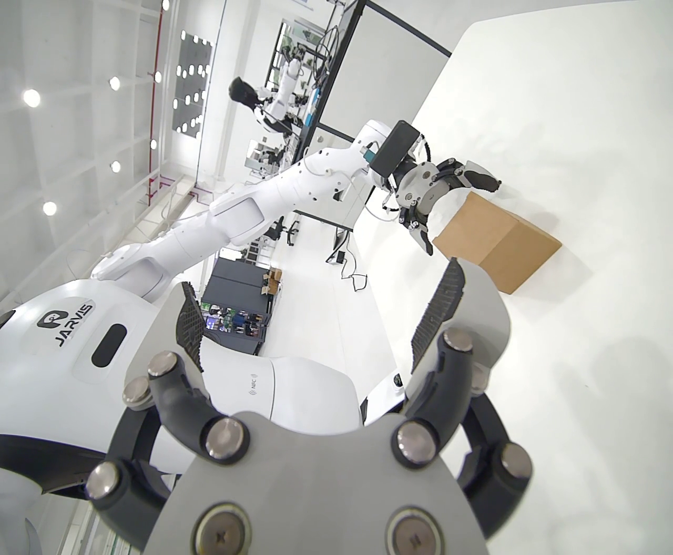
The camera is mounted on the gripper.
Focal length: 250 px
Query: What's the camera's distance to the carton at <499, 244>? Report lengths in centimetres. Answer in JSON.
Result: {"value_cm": 26.2}
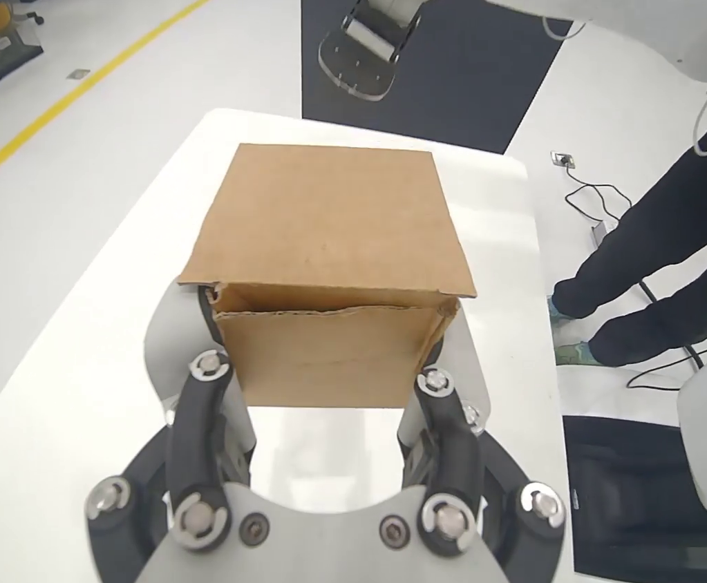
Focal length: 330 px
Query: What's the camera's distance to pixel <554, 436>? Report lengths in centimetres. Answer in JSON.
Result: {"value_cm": 34.7}
